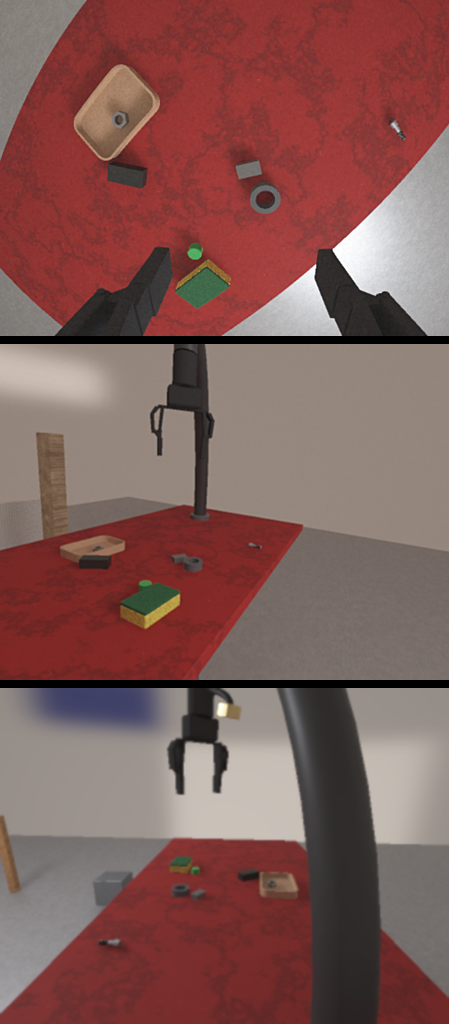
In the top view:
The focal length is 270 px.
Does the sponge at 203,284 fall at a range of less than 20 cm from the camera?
no

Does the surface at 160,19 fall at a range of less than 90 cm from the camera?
yes

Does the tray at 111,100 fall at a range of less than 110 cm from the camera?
yes

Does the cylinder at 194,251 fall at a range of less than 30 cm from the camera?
no

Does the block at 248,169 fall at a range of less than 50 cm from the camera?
yes

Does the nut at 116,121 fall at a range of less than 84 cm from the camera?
yes

